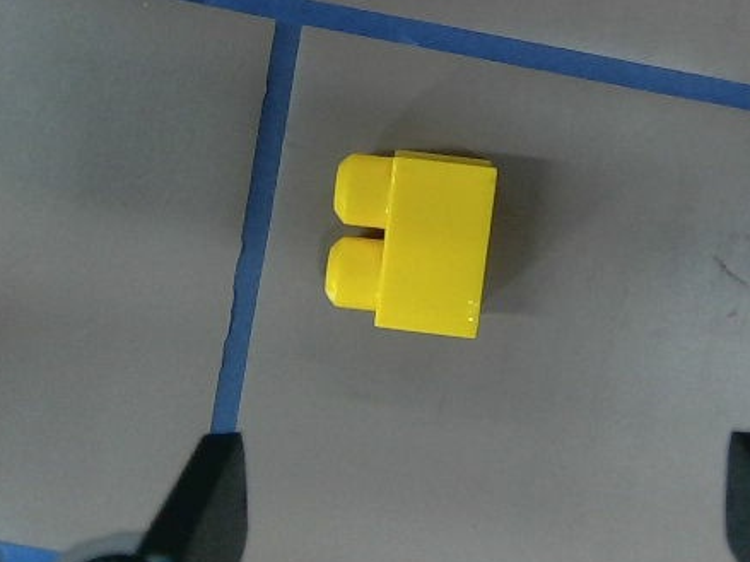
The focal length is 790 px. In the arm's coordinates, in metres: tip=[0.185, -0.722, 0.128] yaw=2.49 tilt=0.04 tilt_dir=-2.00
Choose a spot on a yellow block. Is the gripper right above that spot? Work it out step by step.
Yellow block: pixel (419, 274)
Spot straight below the gripper: (470, 299)
Error right in the picture ≈ -0.017 m
Error up in the picture ≈ 0.009 m
Picture right, in the arm's axes = (cos(yaw), sin(yaw)) = (cos(2.49), sin(2.49)) = (-0.795, 0.606)
Picture up, in the arm's axes = (-sin(yaw), cos(yaw)) = (-0.606, -0.795)
Move = error right × picture right + error up × picture up = -0.017 × (-0.795, 0.606) + 0.009 × (-0.606, -0.795) = (0.008, -0.017) m
Goal = tip + move = (0.185, -0.722) + (0.008, -0.017) = (0.193, -0.739) m
Distance to move = √(0.008² + (-0.017)²) = 0.019 m
Lined up (within 0.02 m)? 0.019 < 0.02, so yes
